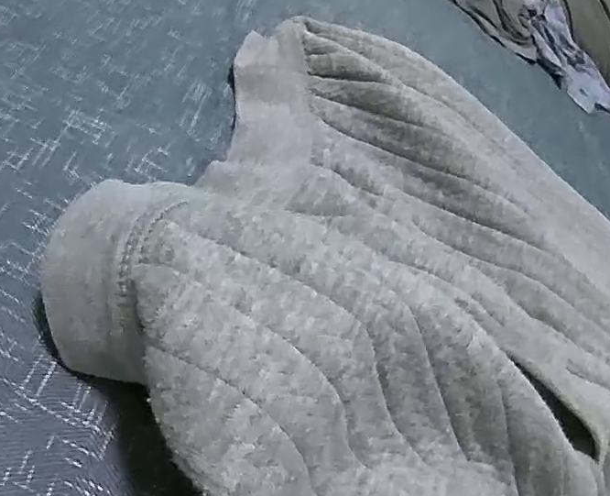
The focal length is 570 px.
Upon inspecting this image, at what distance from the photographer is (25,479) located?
12.8cm

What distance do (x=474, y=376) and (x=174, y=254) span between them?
0.330ft

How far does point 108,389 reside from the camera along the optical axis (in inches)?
6.24

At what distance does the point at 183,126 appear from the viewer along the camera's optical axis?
259mm

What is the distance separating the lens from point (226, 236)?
158 millimetres

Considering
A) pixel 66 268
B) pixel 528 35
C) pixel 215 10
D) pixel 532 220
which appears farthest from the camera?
pixel 528 35

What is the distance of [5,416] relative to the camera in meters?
0.136

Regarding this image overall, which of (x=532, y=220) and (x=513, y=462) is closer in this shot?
(x=513, y=462)

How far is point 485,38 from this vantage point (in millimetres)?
692

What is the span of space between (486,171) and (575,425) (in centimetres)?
13.2

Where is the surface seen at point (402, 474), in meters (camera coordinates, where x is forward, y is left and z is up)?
(0.156, -0.031, -0.065)

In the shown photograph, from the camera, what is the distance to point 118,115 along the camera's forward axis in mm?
242

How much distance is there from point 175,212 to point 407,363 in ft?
0.263

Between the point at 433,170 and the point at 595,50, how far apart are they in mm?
791

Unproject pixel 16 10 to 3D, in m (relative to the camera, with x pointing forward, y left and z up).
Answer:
(0.266, 0.148, 0.142)

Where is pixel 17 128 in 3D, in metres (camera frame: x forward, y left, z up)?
(0.208, 0.114, 0.055)

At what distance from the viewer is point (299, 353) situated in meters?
0.143

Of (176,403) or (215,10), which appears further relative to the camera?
(215,10)

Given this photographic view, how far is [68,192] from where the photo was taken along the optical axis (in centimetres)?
20.0

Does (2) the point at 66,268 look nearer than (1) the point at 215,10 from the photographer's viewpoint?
Yes

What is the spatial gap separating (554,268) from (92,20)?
282mm

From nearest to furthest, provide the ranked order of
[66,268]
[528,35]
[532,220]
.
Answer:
[66,268], [532,220], [528,35]

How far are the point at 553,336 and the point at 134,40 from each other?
26.7 centimetres
